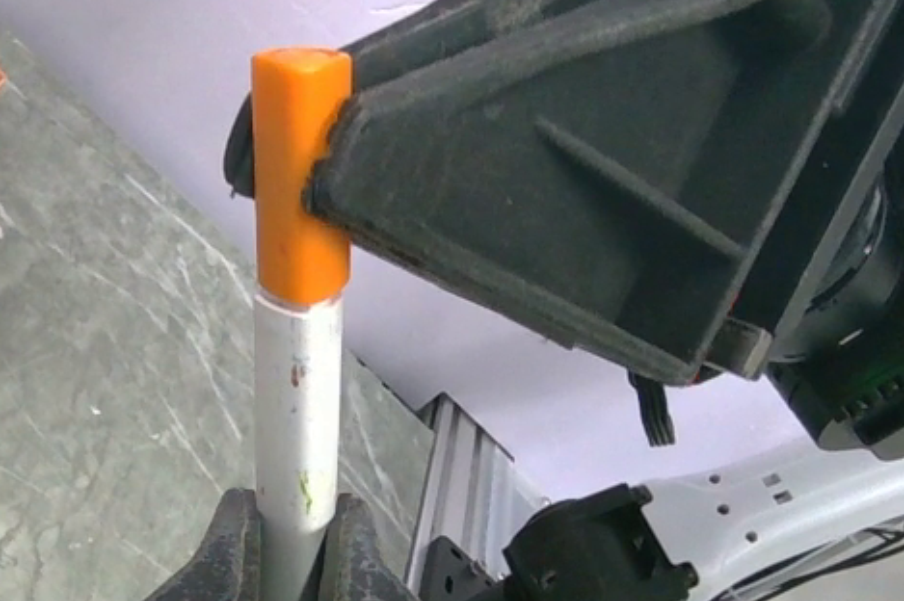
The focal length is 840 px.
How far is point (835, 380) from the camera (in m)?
0.256
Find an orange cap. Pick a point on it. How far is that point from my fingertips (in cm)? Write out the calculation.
Where the fingertips would meet: pixel (308, 513), depth ≈ 14.9 cm
Orange cap: pixel (301, 78), depth ≈ 9.5 cm
Ahead = object depth - fingertip depth = 9.5 - 14.9 = -5.4 cm
Right of the fingertips ≈ 0.1 cm
Down from the fingertips ≈ -5.6 cm
Total distance = √(ahead² + right² + down²) = √((-5.4)² + 0.1² + (-5.6)²) = 7.8 cm
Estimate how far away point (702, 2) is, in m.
0.115
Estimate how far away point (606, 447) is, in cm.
74.2
